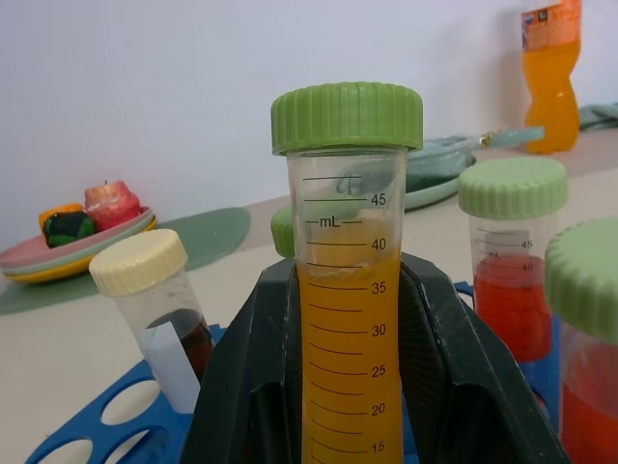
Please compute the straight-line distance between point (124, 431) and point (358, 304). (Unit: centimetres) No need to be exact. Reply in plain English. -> Measured in 3D, the distance from point (124, 431) to point (358, 304) is 14 cm.
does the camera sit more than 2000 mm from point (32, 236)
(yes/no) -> no
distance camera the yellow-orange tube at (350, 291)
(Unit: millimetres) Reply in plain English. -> The distance between the lens and the yellow-orange tube at (350, 291) is 82 mm.
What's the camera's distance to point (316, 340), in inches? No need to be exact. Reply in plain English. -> Point (316, 340) appears at a camera distance of 3 in.
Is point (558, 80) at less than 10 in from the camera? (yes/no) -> no
